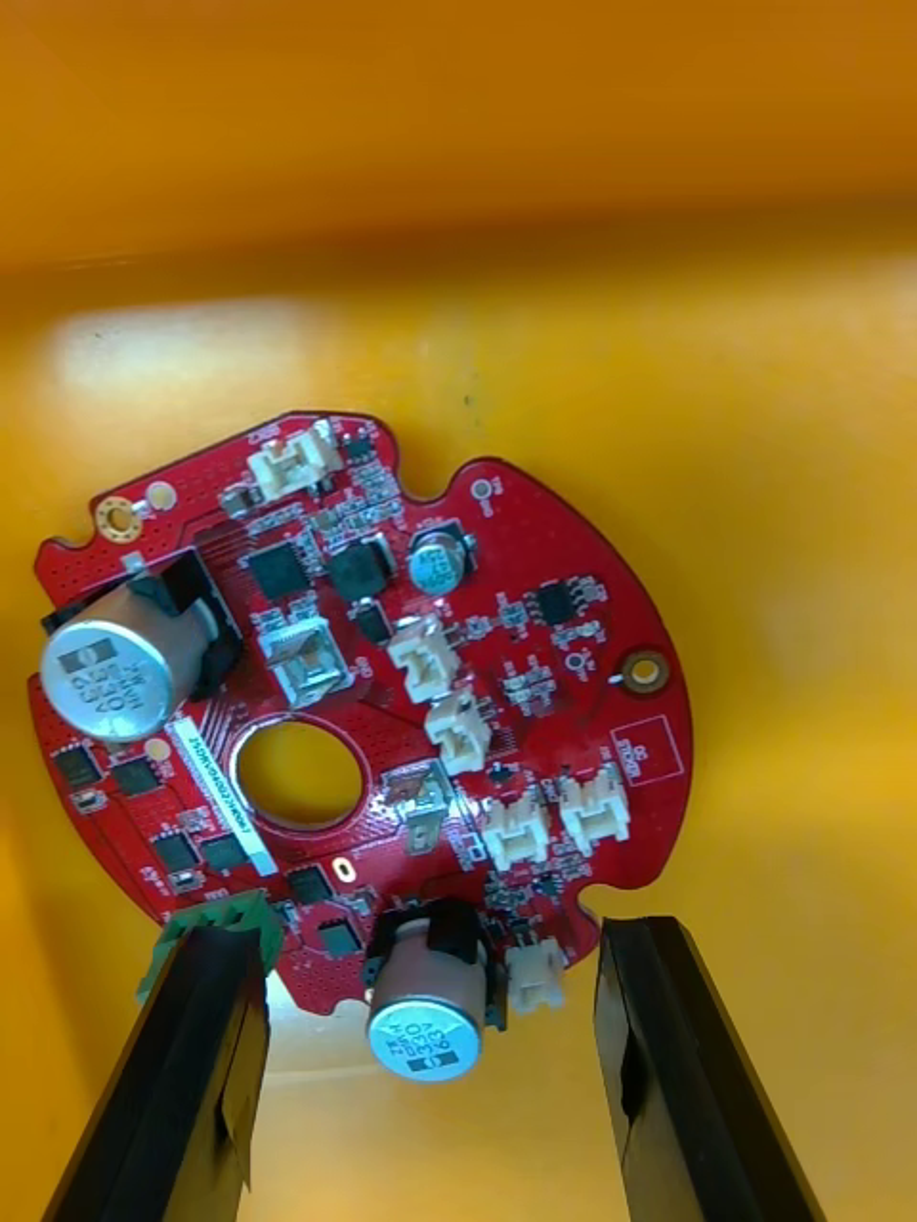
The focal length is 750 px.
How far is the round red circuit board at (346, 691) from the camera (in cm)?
10.6
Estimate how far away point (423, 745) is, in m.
0.10
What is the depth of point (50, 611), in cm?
10.7
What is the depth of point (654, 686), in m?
0.10
